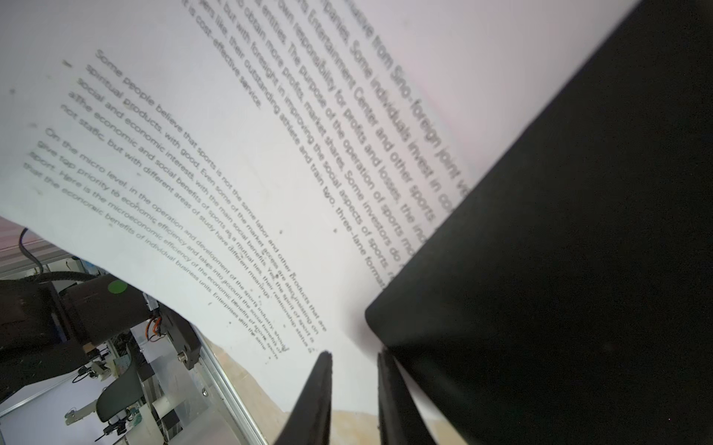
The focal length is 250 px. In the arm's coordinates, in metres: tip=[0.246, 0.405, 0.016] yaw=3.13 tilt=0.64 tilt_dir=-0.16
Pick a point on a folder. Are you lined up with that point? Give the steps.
Folder: at (490, 297)
Going straight down, the gripper lands at: (359, 355)
Error right in the image ≈ 0.038 m
Error up in the image ≈ 0.043 m
Image right, in the arm's axes = (cos(yaw), sin(yaw)) = (cos(3.13), sin(3.13)) = (-1.000, 0.012)
Image up, in the arm's axes = (-sin(yaw), cos(yaw)) = (-0.012, -1.000)
Move = error right · image right + error up · image up = 0.038 · (-1.000, 0.012) + 0.043 · (-0.012, -1.000) = (-0.039, -0.043) m
Goal = tip + move = (0.246, 0.405) + (-0.039, -0.043) = (0.207, 0.362) m
Length of the move = √((-0.039)² + (-0.043)²) = 0.058 m
Lined up (within 0.02 m)? 0.058 ≥ 0.02, so no
